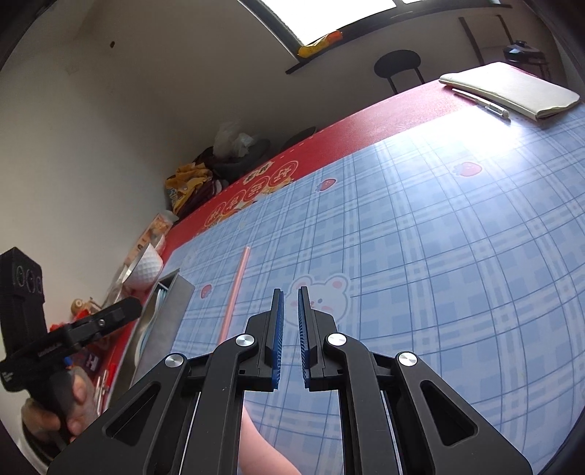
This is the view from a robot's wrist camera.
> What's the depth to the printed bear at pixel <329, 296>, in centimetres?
Looking through the camera, the printed bear at pixel <329, 296> is about 17.2 centimetres away.
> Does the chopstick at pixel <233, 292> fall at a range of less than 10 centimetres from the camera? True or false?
False.
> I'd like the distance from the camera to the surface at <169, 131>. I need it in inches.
Along the camera's viewing axis, the surface at <169, 131> is 45.4 inches out.
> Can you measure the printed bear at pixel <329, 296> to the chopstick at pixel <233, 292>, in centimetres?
Straight-line distance, the printed bear at pixel <329, 296> to the chopstick at pixel <233, 292>: 12.7 centimetres.
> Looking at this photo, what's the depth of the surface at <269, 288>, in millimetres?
In camera coordinates, the surface at <269, 288> has a depth of 225 millimetres.
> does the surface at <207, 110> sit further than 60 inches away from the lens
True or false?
False.
